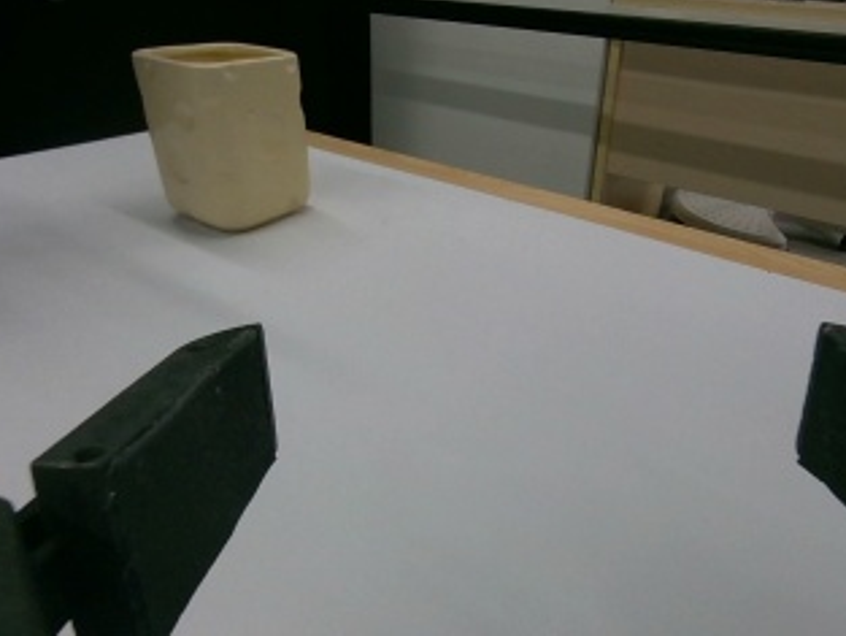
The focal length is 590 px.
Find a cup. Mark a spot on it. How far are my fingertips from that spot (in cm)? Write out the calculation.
Where the fingertips would meet: at (531, 345), depth ≈ 11.2 cm
Cup: at (217, 87), depth ≈ 35.1 cm
Forward = object depth - fingertip depth = 35.1 - 11.2 = 23.9 cm
Right of the fingertips ≈ -17.0 cm
Down from the fingertips ≈ -14.0 cm
Distance = sqrt(forward^2 + right^2 + down^2) = sqrt(23.9^2 + (-17.0)^2 + (-14.0)^2) = 32.5 cm
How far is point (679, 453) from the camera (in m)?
0.236
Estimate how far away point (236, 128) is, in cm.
36.8
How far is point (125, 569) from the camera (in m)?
0.061
